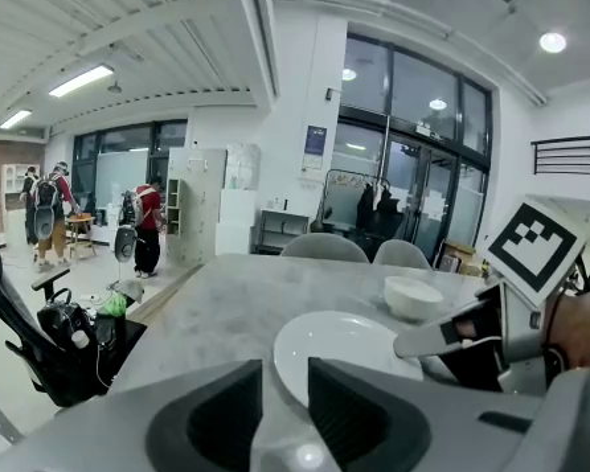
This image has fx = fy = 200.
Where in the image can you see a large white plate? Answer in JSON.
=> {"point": [341, 343]}
